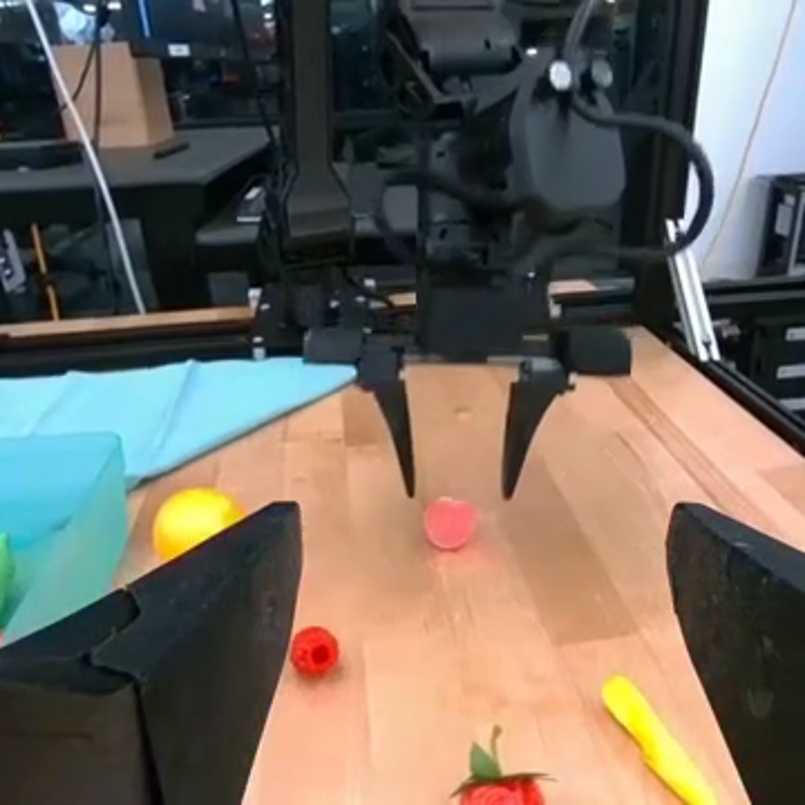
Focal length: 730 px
1. To centre the yellow lemon at (200,513) by extending the frame, which side should I extend, left or right?
left
2. If this image were displayed normally, would the part of the container at (30,488) show up on the left or right half?
left
